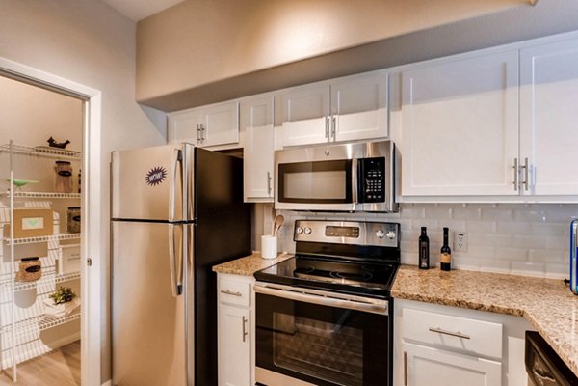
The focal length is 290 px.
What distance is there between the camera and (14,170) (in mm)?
2422

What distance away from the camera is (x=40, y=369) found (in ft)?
7.59

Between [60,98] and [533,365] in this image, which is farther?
[60,98]

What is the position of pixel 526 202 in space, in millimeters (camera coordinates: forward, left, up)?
(1394, -1153, -44)

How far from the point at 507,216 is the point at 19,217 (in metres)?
3.43

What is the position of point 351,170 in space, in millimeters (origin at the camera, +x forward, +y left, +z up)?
(1682, -364, 133)

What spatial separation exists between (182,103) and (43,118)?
4.64 ft

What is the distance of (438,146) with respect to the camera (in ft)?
5.14

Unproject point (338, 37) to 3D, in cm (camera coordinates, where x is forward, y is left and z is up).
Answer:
(151, -26, 82)

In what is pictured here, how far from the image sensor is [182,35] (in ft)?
6.69

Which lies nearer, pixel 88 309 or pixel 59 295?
pixel 88 309

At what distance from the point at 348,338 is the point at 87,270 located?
1.76 meters

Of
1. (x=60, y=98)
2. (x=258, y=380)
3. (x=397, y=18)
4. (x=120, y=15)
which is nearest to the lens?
(x=397, y=18)

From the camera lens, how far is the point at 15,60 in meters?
1.60

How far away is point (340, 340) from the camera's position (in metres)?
1.44

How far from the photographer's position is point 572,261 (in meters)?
1.30

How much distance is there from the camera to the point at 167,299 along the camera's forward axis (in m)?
1.79

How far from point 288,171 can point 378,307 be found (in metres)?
0.97

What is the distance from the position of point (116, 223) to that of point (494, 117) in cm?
237

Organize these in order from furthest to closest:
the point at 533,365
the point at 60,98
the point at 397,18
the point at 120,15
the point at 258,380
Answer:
1. the point at 60,98
2. the point at 120,15
3. the point at 258,380
4. the point at 397,18
5. the point at 533,365

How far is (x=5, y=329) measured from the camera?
226 centimetres

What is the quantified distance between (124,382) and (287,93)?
2292 millimetres

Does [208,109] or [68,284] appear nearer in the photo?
[208,109]
